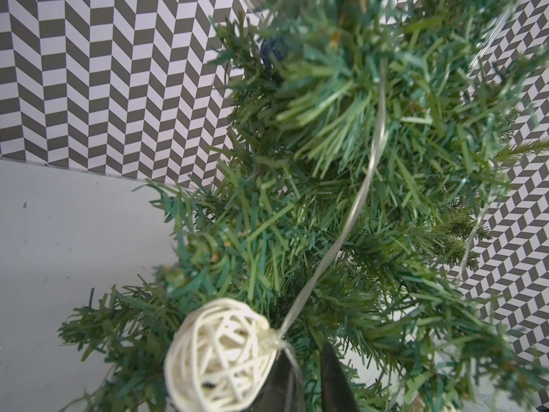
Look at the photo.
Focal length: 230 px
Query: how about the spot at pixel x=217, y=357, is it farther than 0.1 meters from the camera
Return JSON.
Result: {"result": false}
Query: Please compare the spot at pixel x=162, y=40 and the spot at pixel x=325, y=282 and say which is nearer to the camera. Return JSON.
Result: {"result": "spot at pixel x=325, y=282"}
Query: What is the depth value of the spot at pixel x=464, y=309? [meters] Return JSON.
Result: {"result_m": 0.094}
